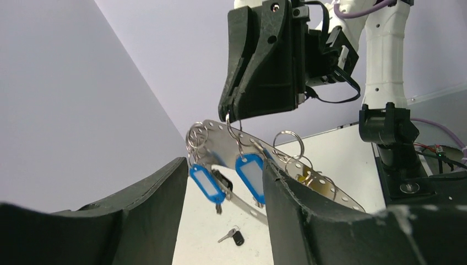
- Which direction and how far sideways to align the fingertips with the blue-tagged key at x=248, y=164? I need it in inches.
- 0.7 in to the right or so.
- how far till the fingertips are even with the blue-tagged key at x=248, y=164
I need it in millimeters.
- 15 mm along the approach axis.
